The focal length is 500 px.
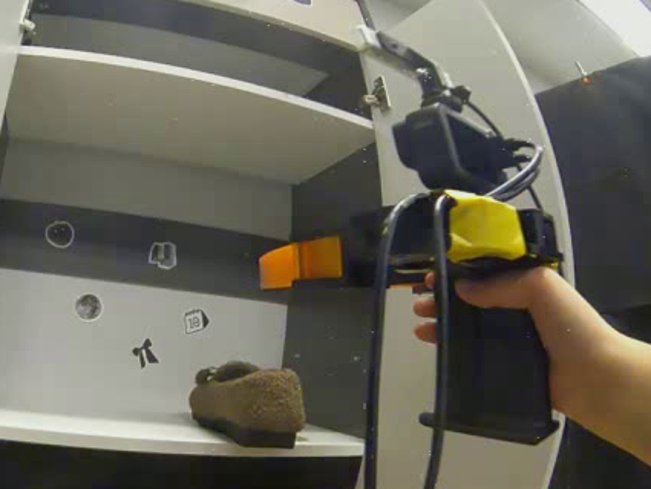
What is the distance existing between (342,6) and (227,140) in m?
0.318

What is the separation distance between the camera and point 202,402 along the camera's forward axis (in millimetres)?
506

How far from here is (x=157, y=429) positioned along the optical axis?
1.458 ft

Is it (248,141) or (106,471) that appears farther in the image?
(248,141)

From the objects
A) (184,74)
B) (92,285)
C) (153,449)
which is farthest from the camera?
(92,285)

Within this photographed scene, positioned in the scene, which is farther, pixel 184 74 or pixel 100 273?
pixel 100 273

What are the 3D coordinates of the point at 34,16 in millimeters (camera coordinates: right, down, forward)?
(-341, -386, 538)

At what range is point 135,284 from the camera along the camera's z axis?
27.33 inches

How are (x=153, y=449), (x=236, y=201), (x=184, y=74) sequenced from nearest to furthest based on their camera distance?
(x=153, y=449), (x=184, y=74), (x=236, y=201)

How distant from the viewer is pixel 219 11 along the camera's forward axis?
0.593m

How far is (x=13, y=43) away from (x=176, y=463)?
2.154ft

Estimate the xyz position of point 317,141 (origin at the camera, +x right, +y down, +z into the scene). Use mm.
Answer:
(0, -161, 692)

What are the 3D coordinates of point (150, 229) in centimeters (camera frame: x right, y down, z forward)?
(-26.8, -2.9, 72.6)

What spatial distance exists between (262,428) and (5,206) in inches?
20.85

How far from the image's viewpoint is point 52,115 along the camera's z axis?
590mm

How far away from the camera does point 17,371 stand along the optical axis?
57.0 cm

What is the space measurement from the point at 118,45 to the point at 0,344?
1.791ft

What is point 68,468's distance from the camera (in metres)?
0.533

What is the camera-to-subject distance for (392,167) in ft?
2.001

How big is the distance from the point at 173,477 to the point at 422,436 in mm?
390

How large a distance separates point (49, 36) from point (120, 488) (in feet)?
2.515

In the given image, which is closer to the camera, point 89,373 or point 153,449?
point 153,449

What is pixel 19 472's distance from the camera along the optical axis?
19.39 inches
